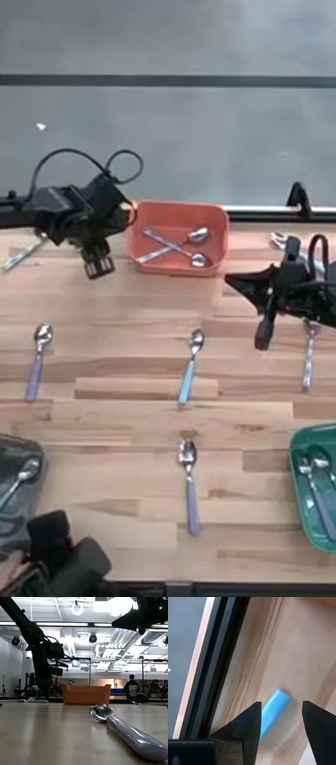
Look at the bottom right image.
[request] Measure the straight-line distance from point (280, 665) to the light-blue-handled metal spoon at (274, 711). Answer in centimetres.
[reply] 3.8 centimetres.
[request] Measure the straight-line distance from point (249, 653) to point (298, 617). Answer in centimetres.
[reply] 5.0 centimetres.
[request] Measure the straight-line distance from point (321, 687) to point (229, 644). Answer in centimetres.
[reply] 8.7 centimetres.
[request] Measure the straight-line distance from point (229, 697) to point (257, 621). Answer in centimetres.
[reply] 7.2 centimetres.
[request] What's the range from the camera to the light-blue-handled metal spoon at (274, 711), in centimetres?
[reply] 12.4 centimetres.
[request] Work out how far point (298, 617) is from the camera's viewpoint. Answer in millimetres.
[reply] 113 millimetres.
